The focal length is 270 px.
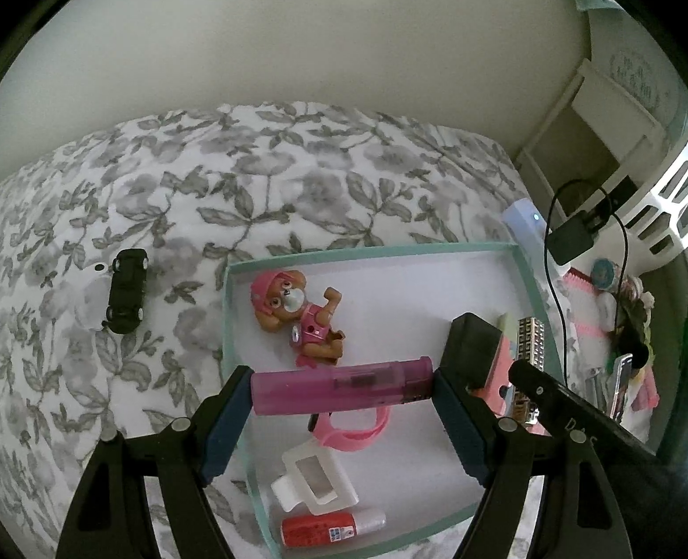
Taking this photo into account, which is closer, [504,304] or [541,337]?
[541,337]

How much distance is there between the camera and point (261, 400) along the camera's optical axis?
98mm

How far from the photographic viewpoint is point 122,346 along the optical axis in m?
0.17

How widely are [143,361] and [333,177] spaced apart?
0.825ft

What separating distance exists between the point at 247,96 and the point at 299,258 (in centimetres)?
34.6

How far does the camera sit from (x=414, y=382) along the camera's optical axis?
10.4 centimetres

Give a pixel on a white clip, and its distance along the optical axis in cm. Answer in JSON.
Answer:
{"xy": [314, 481], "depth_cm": 14.1}

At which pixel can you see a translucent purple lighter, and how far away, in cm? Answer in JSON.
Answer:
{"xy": [334, 384], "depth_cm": 10.3}

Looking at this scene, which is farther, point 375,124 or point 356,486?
point 375,124

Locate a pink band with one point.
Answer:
(356, 432)

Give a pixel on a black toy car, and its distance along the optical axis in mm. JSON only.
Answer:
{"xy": [126, 297], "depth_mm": 170}

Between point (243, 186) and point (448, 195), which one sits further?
point (448, 195)

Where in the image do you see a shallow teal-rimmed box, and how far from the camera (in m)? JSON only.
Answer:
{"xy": [369, 253], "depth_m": 0.219}

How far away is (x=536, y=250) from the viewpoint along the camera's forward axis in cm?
28.2

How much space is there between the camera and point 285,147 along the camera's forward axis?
29.4 cm

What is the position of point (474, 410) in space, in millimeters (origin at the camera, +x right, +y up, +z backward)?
(42, -41, -73)

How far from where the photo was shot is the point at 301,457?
14.5 centimetres

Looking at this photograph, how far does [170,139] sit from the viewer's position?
0.28 meters

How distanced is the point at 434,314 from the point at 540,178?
0.42 m

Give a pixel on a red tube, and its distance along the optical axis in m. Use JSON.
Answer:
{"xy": [330, 530], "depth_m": 0.125}

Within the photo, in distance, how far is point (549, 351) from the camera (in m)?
0.22

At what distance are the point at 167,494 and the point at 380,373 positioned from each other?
0.09 metres

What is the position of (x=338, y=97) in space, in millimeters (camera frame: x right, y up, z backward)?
(-8, 305, -381)
